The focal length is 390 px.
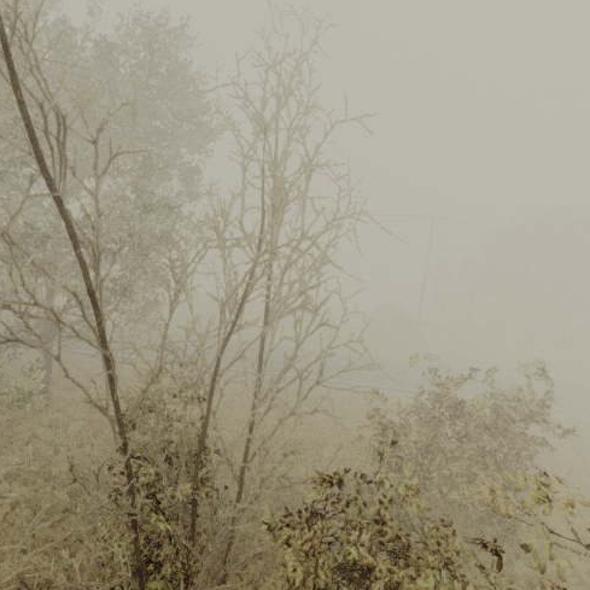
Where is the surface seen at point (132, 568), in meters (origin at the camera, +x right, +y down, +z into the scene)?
(-2.56, 4.27, 5.86)

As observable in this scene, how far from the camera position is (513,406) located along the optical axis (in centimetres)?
1037

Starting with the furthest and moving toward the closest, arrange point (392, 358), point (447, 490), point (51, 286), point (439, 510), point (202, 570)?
point (392, 358) → point (439, 510) → point (447, 490) → point (202, 570) → point (51, 286)

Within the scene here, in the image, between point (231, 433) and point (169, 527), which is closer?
point (169, 527)

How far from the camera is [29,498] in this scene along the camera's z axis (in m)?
9.24

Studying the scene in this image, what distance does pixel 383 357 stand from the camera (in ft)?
98.9

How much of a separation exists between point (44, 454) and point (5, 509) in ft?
8.53

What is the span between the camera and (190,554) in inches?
239

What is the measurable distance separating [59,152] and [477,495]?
15.4 ft

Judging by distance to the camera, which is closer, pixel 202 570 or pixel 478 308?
pixel 202 570

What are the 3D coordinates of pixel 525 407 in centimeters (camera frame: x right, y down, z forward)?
(576, 284, 1030)

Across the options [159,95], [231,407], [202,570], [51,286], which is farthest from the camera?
[231,407]

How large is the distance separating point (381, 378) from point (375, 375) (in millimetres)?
413

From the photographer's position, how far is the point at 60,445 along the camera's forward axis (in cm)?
1102

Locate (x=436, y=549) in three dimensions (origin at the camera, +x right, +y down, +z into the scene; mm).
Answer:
(1659, 3039, 4788)

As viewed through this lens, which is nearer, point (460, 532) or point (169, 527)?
point (169, 527)

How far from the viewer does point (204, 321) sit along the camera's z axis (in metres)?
33.1

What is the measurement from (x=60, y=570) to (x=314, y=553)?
5999 millimetres

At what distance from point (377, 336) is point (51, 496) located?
102 feet

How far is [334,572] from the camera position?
4920mm
